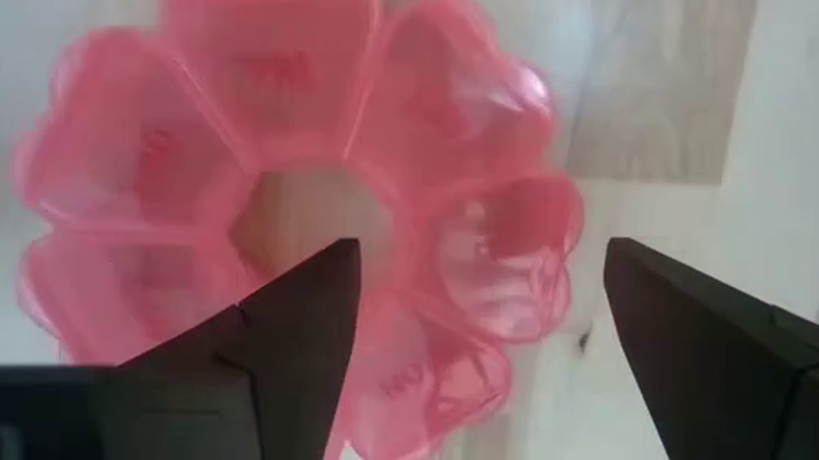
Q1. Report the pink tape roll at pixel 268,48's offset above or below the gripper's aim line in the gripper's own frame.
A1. Move 0.039 meters up.

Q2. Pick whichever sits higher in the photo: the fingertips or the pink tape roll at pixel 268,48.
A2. The pink tape roll at pixel 268,48 is higher in the photo.

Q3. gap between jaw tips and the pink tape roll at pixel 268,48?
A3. I estimate 0.063 meters.

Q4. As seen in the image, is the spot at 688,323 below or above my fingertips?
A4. In the image, the spot at 688,323 is below the fingertips.

